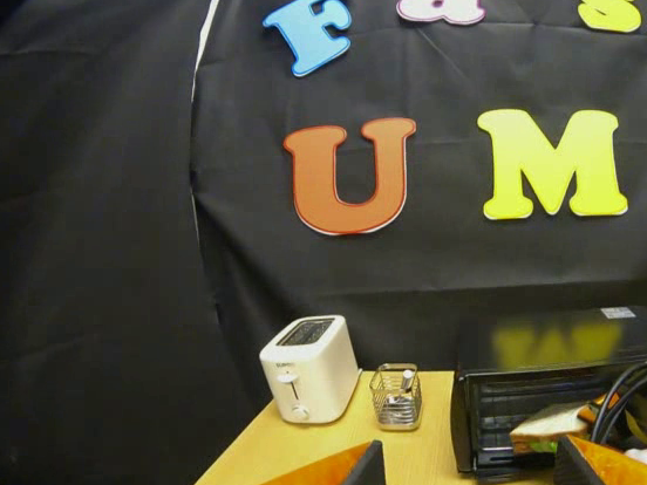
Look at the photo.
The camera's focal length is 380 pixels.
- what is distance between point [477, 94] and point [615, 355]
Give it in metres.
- roughly 0.712 m
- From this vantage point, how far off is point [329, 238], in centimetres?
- roughly 85.6 cm
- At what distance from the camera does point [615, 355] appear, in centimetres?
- roughly 30.0 cm
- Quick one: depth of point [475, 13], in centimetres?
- roughly 74.5 cm
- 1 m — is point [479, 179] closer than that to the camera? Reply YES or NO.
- YES
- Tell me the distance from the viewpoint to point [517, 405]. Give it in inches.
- roughly 17.0 in
